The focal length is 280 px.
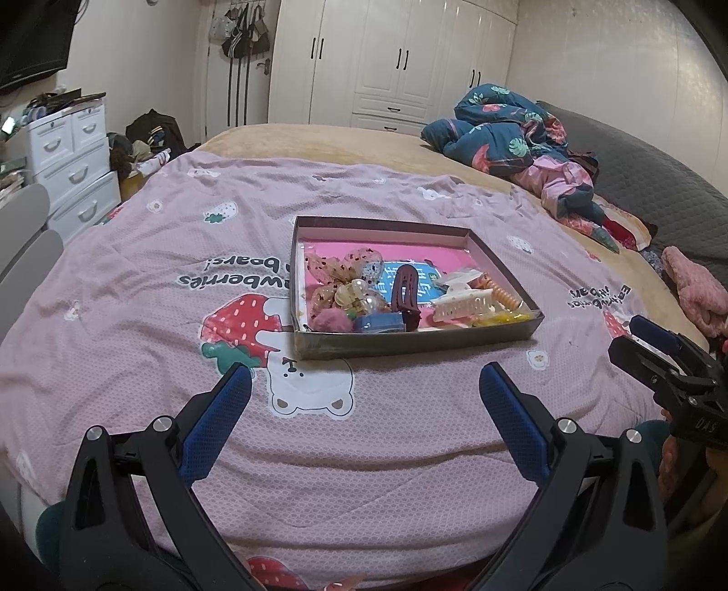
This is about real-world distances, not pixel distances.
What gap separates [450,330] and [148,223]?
0.489m

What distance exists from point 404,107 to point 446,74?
1.959 ft

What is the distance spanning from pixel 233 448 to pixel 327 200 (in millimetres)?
448

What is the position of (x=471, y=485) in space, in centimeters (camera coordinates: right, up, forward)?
(8.7, -15.9, 17.4)

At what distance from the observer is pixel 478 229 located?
20.70 inches

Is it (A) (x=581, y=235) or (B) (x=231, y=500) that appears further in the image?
(A) (x=581, y=235)

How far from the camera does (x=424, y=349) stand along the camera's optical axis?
276 mm

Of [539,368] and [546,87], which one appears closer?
[539,368]

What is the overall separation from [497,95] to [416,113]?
1.430 m

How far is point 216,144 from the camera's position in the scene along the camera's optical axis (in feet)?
2.999

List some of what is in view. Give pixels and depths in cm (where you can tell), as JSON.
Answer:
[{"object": "pink strawberry-print quilt", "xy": [137, 346], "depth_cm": 21.3}, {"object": "orange spiral hair tie", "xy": [503, 291]}, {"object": "dark red hair clip", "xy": [405, 291], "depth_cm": 34.4}, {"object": "shallow dark box", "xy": [410, 342], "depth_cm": 26.1}, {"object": "sheer spotted bow", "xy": [341, 273], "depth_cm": 31.4}, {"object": "pink pom-pom", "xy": [332, 321], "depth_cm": 25.2}]

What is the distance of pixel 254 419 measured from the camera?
0.634 feet

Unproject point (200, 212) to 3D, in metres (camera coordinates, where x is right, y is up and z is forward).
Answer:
(-0.284, 0.134, 0.416)

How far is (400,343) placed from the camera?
26.1 cm

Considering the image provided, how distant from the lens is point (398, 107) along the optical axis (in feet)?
7.556

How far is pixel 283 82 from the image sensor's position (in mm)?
1973

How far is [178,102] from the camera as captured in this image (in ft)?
6.151

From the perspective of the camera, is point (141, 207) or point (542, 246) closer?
point (141, 207)
